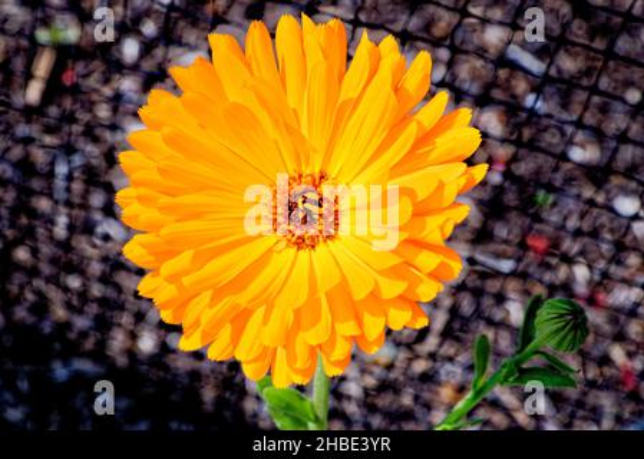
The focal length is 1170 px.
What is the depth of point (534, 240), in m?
0.28
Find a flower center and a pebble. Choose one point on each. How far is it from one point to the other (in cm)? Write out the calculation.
Flower center: pixel (306, 211), depth ≈ 22.7 cm
Pebble: pixel (496, 263), depth ≈ 28.5 cm
Offset across the image ≈ 4.7 cm
Depth offset = 28.5 - 22.7 = 5.8 cm
Distance = sqrt(offset across the image^2 + depth offset^2) = sqrt(4.7^2 + 5.8^2) = 7.5 cm
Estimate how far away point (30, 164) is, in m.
0.29
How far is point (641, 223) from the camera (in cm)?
27.6
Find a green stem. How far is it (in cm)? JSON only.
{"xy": [488, 386], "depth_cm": 23.0}
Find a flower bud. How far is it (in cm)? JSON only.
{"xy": [561, 324], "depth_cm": 21.6}
